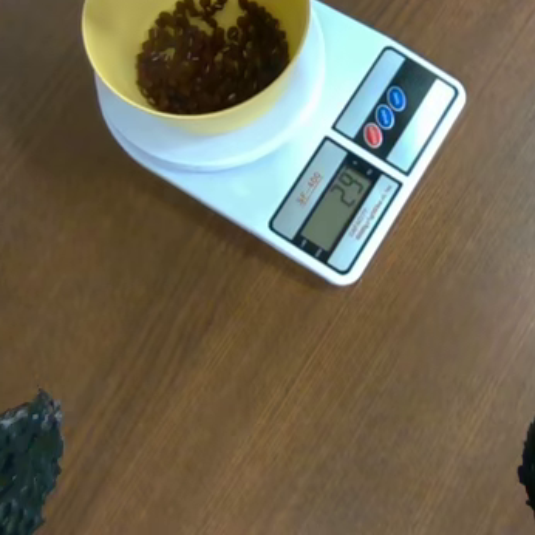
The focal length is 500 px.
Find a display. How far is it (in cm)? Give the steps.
Pixel: (347, 194)
Endpoints: (314, 243), (358, 174)
Size in the image = sqrt((358 - 314)^2 + (243 - 174)^2) = 82 px
Real size ≈ 5.0 cm
Distance = focal length * real size / size in the image = 500 * 5.0 / 82 = 30.5 cm
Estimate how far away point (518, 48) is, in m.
0.340
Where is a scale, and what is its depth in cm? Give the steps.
Pixel: (308, 177)
Endpoints: (211, 207), (332, 10)
Size in the image = sqrt((332 - 211)^2 + (207 - 10)^2) = 231 px
Real size ≈ 15.2 cm
Distance = focal length * real size / size in the image = 500 * 15.2 / 231 = 32.9 cm
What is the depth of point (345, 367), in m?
0.302
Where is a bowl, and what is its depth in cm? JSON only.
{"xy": [126, 2], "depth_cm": 28.3}
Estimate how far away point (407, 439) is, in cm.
29.2
